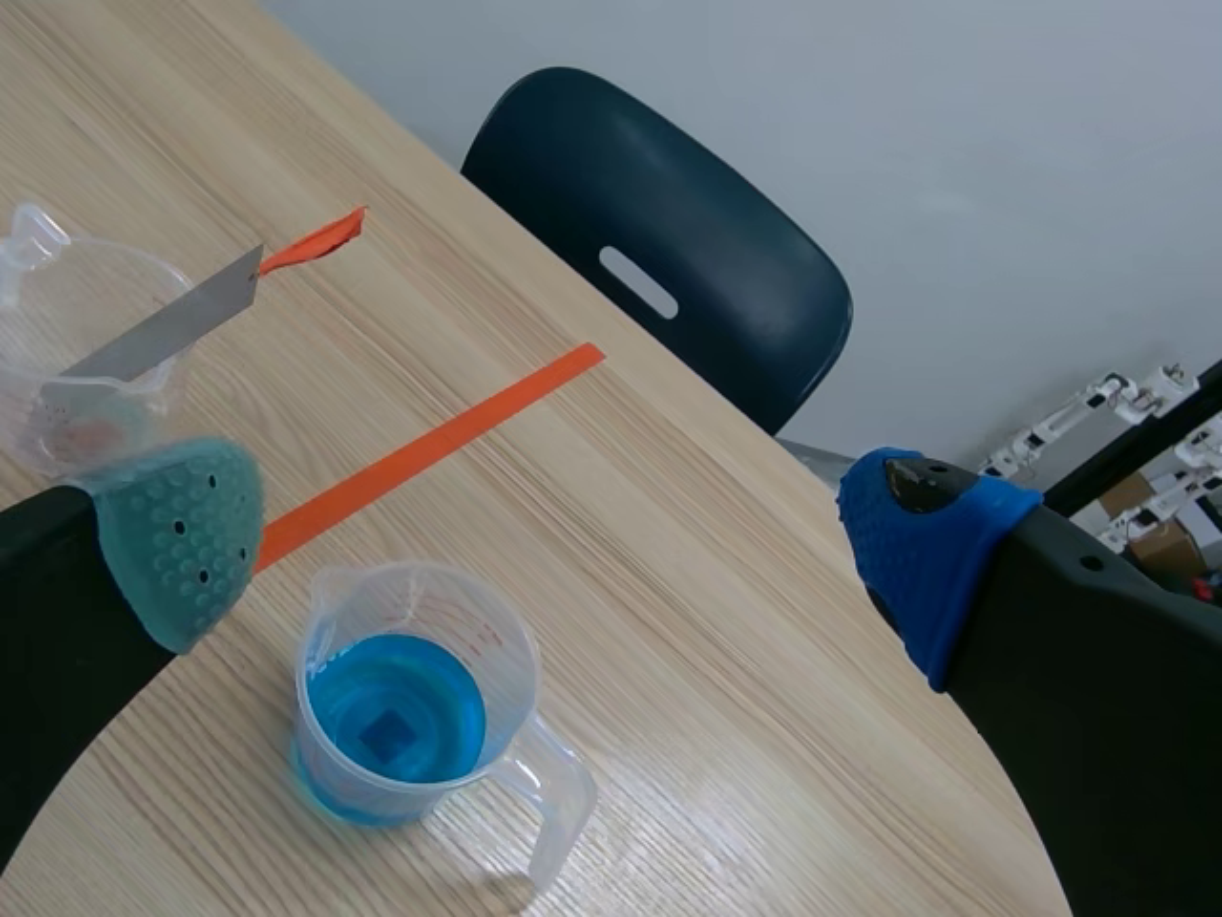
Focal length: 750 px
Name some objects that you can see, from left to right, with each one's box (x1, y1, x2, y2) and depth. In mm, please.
clear plastic measuring cup: [0, 204, 191, 476], 350 mm
gray strip: [61, 245, 263, 382], 325 mm
orange tape strip: [256, 344, 603, 573], 416 mm
orange tape strip: [260, 206, 367, 277], 304 mm
clear plastic measuring cup: [294, 562, 596, 890], 325 mm
dark blue chair: [462, 69, 852, 434], 774 mm
cardboard box: [1100, 474, 1207, 577], 1831 mm

